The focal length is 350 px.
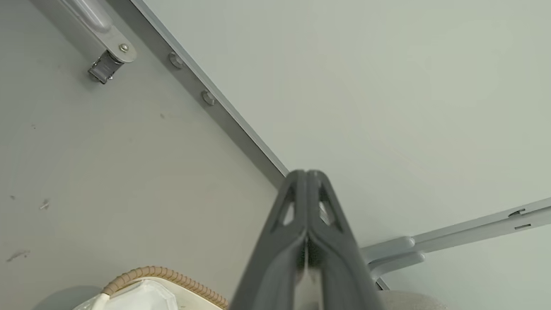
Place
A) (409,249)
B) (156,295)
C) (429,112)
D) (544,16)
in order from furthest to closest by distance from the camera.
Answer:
(409,249), (429,112), (544,16), (156,295)

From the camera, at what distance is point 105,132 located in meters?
0.622

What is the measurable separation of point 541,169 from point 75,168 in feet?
2.931

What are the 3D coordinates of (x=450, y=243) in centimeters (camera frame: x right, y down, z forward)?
(46.4, 23.2, 86.3)

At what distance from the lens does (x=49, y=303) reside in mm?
448

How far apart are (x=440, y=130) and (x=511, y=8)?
0.246m

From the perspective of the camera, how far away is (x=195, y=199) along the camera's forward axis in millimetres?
709

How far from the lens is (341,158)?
795mm

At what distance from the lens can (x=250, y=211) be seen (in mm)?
822

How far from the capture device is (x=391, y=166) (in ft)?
2.542

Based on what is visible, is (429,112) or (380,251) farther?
(380,251)

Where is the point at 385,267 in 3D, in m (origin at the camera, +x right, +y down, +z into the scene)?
(0.323, 0.328, 0.959)

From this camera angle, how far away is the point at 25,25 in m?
0.593

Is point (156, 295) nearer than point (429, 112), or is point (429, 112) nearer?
point (156, 295)

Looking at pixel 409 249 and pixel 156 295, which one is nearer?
pixel 156 295

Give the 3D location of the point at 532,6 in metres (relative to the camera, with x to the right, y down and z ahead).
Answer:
(0.411, -0.241, 0.535)

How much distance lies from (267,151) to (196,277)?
33.5 centimetres

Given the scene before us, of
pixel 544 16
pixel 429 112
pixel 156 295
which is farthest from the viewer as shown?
pixel 429 112

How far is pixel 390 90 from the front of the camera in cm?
67.9

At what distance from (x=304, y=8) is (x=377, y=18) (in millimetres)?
130

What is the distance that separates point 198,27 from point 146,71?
0.502ft

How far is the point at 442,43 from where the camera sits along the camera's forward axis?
60.7 cm

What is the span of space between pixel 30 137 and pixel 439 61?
2.251 ft
